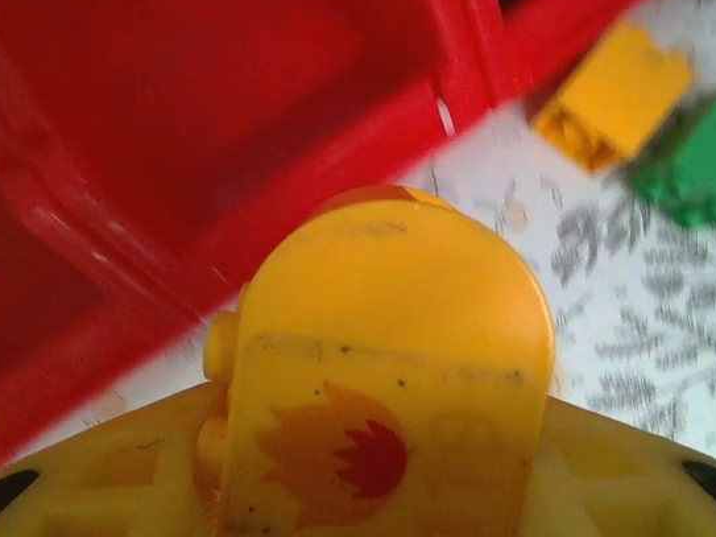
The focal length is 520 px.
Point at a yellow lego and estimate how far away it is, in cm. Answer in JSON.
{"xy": [621, 94], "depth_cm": 17.3}
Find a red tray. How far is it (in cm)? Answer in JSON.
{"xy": [181, 74], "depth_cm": 21.1}
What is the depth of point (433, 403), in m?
0.062
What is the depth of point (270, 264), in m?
0.065
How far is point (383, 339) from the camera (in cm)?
6.3
